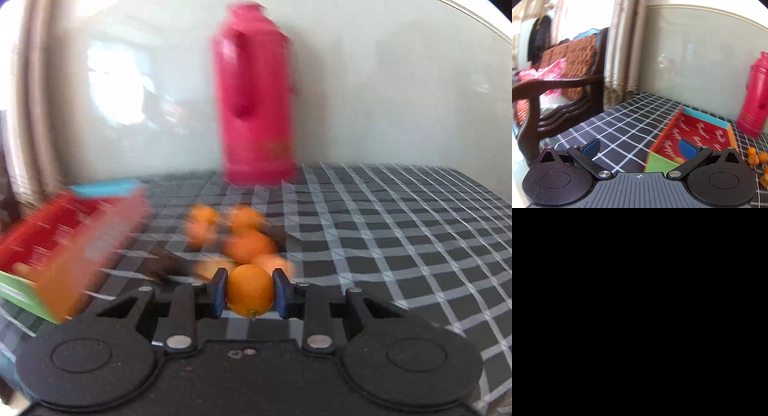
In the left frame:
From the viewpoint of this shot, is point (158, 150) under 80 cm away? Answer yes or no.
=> Yes.
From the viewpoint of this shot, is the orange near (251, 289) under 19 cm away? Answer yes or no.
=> Yes.
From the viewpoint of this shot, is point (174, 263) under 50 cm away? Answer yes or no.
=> Yes.
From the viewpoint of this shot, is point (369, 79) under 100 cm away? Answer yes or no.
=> Yes.
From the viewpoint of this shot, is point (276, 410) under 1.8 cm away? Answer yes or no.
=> No.
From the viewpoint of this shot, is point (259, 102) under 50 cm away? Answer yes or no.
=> Yes.
